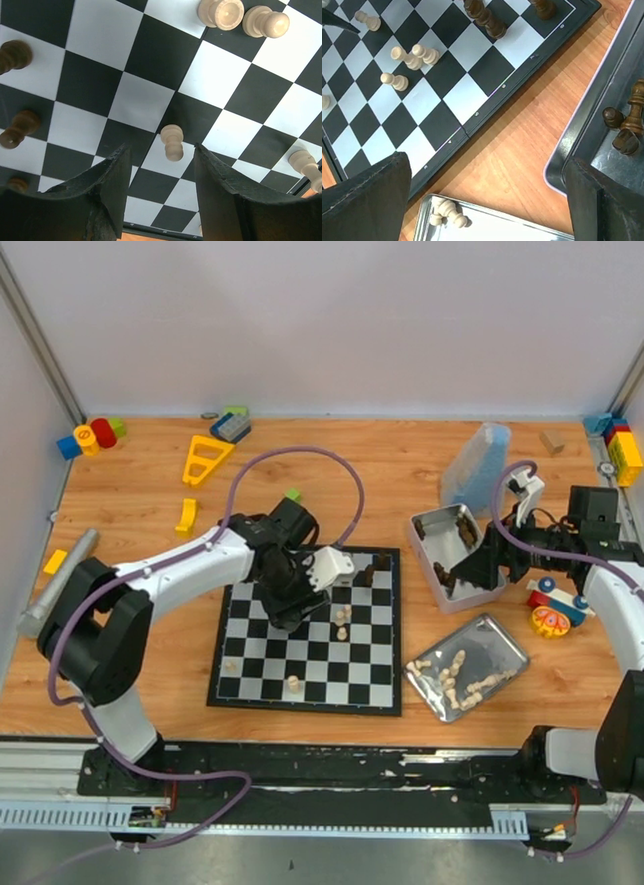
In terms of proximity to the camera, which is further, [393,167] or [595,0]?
[595,0]

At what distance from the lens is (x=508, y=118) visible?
1.045 ft

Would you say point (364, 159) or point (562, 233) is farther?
point (364, 159)

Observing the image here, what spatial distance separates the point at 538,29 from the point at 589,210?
0.217 meters

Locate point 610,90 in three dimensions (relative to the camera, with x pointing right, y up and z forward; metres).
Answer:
(0.095, 0.022, 0.251)

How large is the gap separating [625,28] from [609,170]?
0.354 ft

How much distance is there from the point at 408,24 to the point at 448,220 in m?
0.208

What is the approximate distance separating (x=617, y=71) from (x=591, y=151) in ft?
0.213

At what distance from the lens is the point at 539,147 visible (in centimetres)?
29.8

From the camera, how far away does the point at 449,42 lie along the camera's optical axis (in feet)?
1.120

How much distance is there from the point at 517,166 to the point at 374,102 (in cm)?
17.5

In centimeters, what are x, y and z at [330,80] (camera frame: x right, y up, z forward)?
(-18.4, 4.8, 42.3)

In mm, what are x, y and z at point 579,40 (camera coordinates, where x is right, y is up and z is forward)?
(85, 70, 297)

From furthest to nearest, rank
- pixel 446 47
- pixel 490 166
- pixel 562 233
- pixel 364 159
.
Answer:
pixel 364 159, pixel 446 47, pixel 490 166, pixel 562 233

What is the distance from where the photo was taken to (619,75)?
25.3 cm

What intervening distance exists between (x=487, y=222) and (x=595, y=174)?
0.212m

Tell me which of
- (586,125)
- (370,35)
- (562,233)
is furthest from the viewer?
(370,35)

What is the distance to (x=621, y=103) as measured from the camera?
262 millimetres

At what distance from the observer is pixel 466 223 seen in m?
0.314

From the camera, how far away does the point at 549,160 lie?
0.783 ft

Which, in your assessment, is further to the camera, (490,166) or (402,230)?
(402,230)

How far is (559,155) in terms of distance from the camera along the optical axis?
0.241 metres

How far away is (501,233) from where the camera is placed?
11.84 inches
